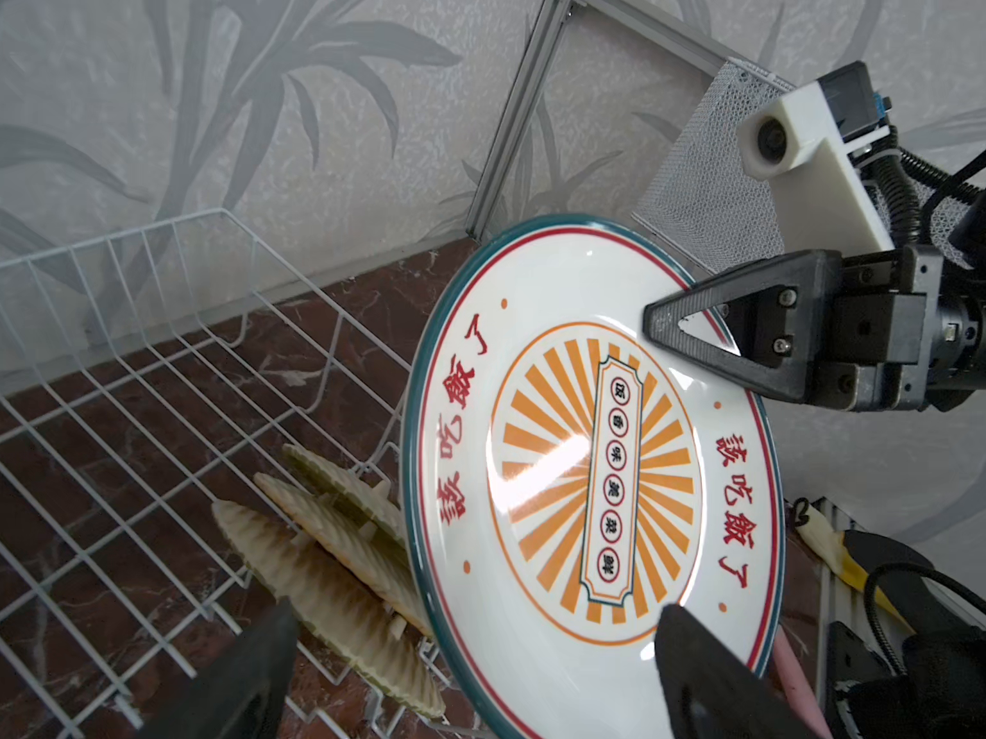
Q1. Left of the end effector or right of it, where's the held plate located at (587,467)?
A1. For the held plate located at (587,467), it's right.

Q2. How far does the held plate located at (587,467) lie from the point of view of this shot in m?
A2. Roughly 0.180 m.

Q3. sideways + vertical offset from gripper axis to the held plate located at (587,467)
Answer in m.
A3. You'd move 0.047 m to the right and 0.023 m down.

